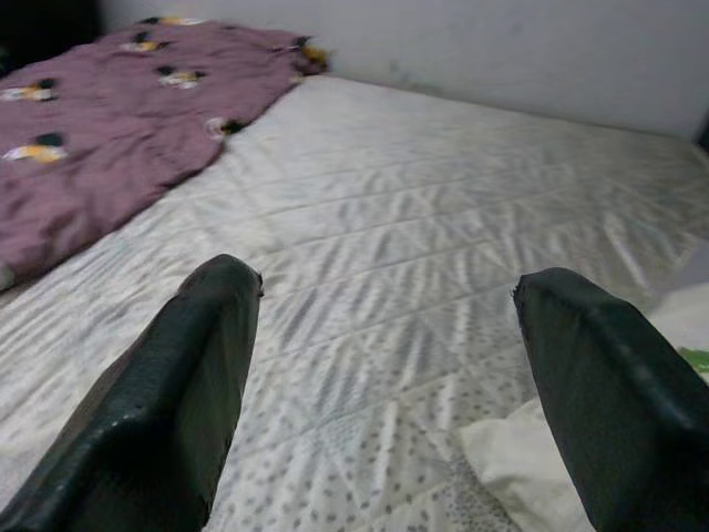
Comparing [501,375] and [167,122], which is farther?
[167,122]

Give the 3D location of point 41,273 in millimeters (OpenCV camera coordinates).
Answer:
(-401, 11, 581)

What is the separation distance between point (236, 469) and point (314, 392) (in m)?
0.107

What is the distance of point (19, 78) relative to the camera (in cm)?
104.4

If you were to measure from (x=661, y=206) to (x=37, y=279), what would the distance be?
1065 millimetres

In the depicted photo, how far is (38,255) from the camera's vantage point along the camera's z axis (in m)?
0.573

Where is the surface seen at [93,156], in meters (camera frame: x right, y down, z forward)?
(-0.461, -0.189, 0.799)

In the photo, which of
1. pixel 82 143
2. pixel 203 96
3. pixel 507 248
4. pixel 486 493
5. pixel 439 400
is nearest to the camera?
pixel 486 493

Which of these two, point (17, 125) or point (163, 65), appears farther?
point (163, 65)

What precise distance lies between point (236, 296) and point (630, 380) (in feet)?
0.210

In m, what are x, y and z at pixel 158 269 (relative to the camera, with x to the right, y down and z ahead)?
(-0.264, 0.008, 0.611)

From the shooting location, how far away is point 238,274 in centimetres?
8.8

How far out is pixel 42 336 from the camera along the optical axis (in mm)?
508

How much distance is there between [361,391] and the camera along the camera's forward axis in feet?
1.603

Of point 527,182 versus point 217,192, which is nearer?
point 217,192

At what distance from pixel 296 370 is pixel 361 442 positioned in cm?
10.8

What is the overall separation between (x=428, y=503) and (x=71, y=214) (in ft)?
1.913

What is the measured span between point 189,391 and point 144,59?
1353 mm

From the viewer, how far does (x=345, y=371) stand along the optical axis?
50.7cm

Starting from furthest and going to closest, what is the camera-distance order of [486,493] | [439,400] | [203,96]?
[203,96] > [439,400] > [486,493]

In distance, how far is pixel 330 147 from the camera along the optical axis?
95.8 cm

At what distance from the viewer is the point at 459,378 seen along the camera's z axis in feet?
1.696

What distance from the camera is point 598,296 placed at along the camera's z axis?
0.257 feet
